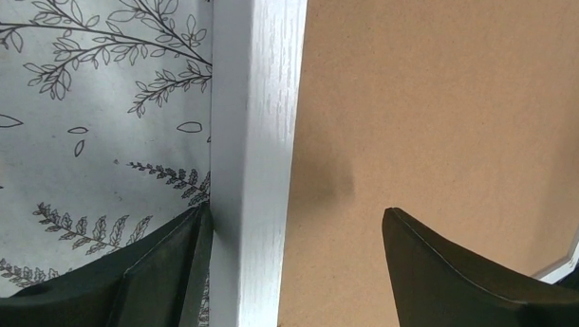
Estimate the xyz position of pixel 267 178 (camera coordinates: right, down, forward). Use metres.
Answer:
(-0.007, 0.005, 0.133)

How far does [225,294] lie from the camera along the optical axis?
0.498ft

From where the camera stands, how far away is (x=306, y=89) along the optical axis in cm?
14.1

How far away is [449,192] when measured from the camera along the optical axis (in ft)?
0.688

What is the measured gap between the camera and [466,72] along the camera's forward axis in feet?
0.601

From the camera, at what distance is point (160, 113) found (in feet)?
0.430

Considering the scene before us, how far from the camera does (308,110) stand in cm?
14.4

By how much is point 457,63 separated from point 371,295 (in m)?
0.119

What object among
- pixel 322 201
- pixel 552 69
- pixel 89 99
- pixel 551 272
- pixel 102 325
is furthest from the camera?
pixel 551 272

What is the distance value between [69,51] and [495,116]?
7.58 inches

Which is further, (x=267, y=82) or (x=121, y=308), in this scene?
(x=267, y=82)

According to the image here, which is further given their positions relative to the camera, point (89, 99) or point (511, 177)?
point (511, 177)

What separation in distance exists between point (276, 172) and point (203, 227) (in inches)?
1.19

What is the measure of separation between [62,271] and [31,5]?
80 mm

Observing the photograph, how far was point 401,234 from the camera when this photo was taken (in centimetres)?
12.1

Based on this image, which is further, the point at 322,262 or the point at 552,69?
the point at 552,69

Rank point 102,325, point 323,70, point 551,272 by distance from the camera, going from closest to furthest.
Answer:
point 102,325, point 323,70, point 551,272

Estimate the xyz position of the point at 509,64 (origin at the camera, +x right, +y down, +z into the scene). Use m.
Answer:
(0.110, -0.049, 0.199)

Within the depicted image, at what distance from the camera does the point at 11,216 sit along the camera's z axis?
4.67 inches

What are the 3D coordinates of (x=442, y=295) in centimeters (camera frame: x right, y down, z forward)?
(3.3, 2.8, 8.6)

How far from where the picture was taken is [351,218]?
177mm

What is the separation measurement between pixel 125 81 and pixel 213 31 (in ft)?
0.101

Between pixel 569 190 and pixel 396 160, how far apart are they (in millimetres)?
203
